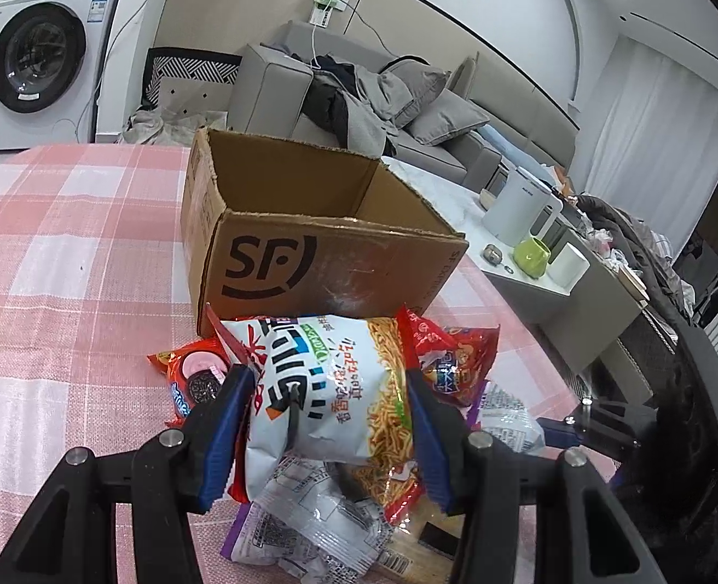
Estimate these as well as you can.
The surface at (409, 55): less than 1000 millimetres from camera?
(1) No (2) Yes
(1) No
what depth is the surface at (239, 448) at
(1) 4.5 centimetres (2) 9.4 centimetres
(2) 9.4 centimetres
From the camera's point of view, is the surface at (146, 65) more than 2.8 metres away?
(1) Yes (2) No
(2) No
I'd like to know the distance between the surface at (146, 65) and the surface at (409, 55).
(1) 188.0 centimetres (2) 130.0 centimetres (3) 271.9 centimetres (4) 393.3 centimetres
(1) 188.0 centimetres
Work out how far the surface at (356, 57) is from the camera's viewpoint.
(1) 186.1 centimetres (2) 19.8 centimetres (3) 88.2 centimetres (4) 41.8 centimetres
(1) 186.1 centimetres
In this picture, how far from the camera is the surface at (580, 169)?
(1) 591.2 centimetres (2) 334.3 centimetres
(2) 334.3 centimetres
